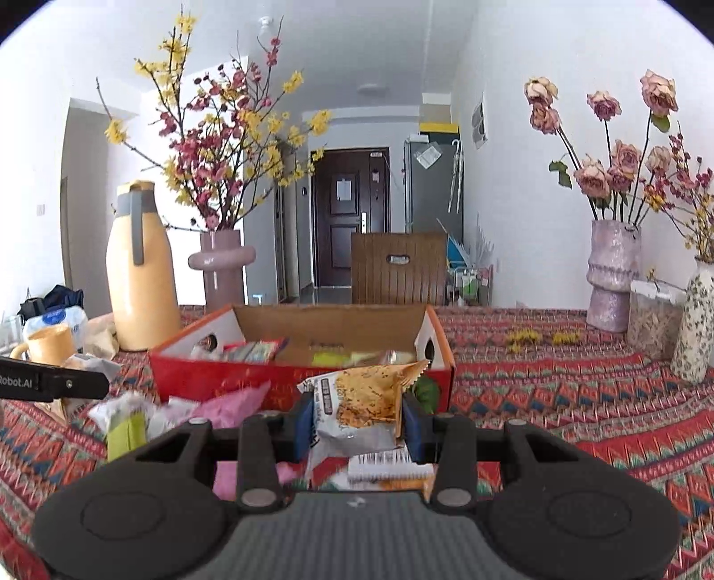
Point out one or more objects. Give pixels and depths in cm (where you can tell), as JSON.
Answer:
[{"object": "box", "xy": [277, 379], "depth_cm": 30.1}, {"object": "green bar", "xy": [125, 433], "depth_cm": 23.7}, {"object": "jar", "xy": [652, 317]}]

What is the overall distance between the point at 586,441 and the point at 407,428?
0.883 feet

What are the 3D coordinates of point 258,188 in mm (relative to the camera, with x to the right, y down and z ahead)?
(-1025, -1372, 3113)

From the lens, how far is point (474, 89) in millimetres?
2015

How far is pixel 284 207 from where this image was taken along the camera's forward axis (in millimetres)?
3854

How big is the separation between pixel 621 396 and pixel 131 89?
14.040 feet

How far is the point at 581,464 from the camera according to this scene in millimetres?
57

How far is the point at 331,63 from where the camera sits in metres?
2.63

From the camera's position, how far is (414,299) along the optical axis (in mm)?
1317

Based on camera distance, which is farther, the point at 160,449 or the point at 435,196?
the point at 435,196

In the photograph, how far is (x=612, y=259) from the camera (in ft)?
1.73

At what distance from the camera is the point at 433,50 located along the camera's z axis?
2177 millimetres

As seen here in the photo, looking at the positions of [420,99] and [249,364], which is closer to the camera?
[249,364]

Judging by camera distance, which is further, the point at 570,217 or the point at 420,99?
the point at 420,99

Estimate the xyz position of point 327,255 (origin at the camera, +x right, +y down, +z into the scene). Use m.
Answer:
(-0.463, -0.998, 4.940)

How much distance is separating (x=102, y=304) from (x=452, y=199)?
4.09 meters

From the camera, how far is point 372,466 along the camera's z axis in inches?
9.06

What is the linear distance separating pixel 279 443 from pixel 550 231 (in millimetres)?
1395
